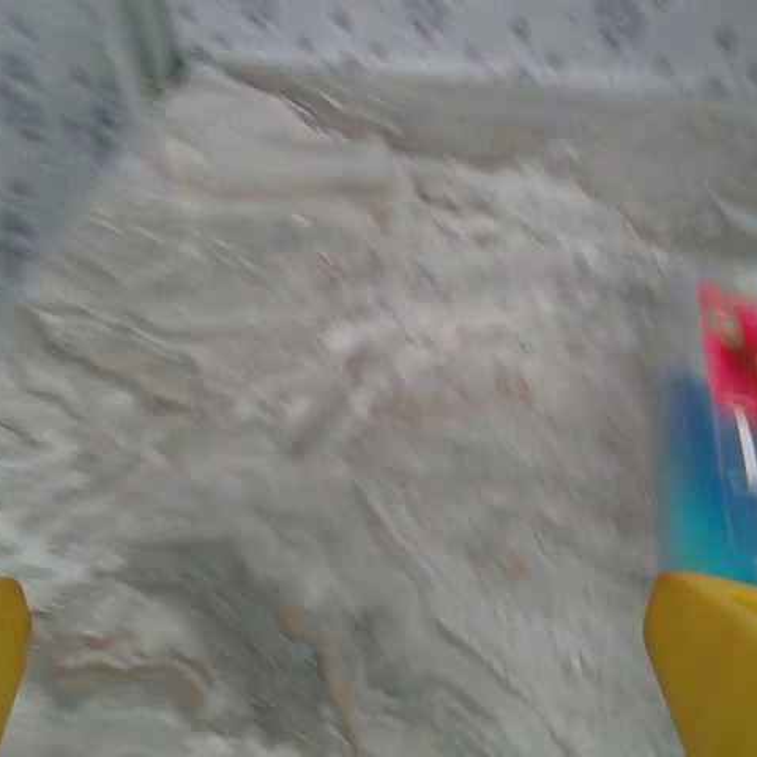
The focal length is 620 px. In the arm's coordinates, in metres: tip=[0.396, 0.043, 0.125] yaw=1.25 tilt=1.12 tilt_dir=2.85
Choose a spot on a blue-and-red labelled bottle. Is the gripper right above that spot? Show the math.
Blue-and-red labelled bottle: at (735, 473)
Going straight down, the gripper lands at: (354, 734)
Gap right in the picture ≈ 0.104 m
Gap up in the picture ≈ 0.051 m
Picture right, in the arm's axes = (cos(yaw), sin(yaw)) = (cos(1.25), sin(1.25)) = (0.315, 0.949)
Picture up, in the arm's axes = (-sin(yaw), cos(yaw)) = (-0.949, 0.315)
Move = gap right * picture right + gap up * picture up = 0.104 * (0.315, 0.949) + 0.051 * (-0.949, 0.315) = (-0.016, 0.115) m
Target = tip + move = (0.396, 0.043) + (-0.016, 0.115) = (0.380, 0.158) m
Length of the move = sqrt((-0.016)^2 + 0.115^2) = 0.116 m
Lined up (within 0.02 m)? 0.116 >= 0.02, so no
